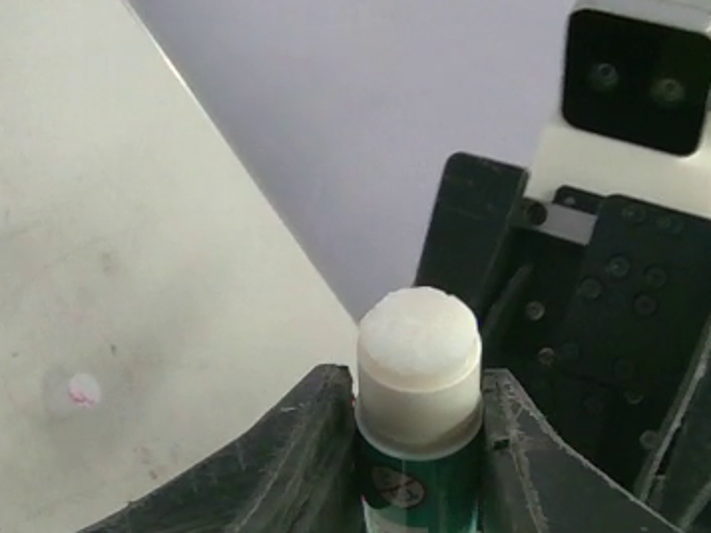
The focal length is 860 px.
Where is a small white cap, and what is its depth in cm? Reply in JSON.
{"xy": [417, 333], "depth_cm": 11.8}
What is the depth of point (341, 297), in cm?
79.0
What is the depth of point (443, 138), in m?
0.70
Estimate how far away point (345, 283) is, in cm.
78.3
